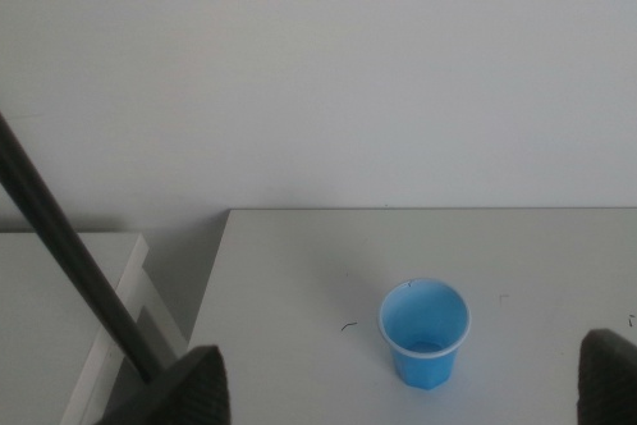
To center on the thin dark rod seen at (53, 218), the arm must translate left.
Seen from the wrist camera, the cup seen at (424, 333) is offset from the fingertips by 27 mm to the right.
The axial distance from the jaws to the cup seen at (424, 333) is 340 mm.
